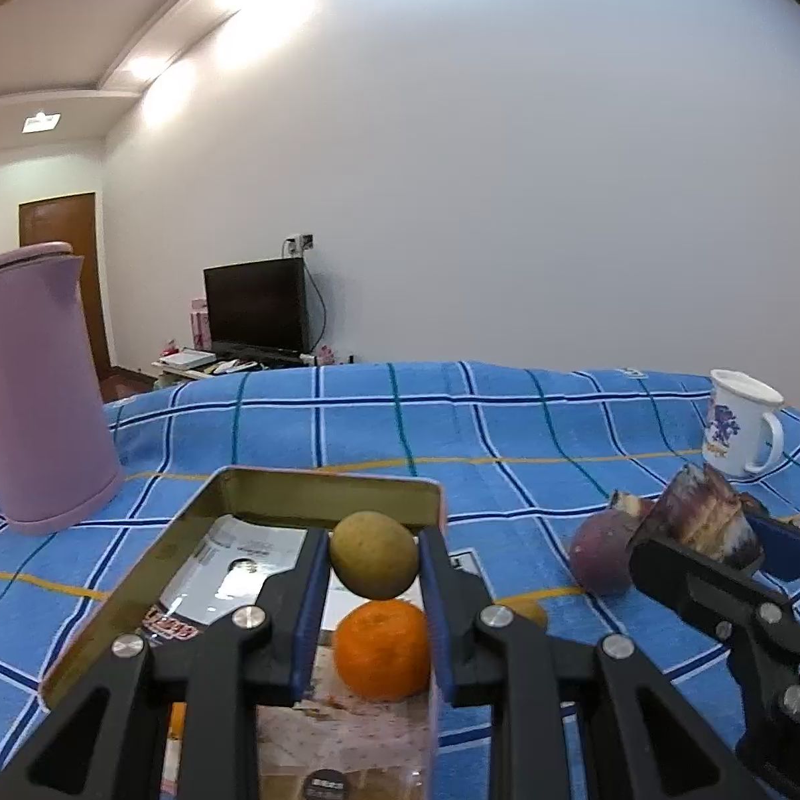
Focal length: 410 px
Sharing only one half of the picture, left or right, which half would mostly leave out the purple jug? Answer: right
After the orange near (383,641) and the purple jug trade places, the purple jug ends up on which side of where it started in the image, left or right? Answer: right
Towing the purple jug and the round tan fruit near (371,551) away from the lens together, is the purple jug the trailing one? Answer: no
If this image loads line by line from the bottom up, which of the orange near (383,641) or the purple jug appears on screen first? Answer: the orange
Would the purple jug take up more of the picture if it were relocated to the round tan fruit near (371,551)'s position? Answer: yes
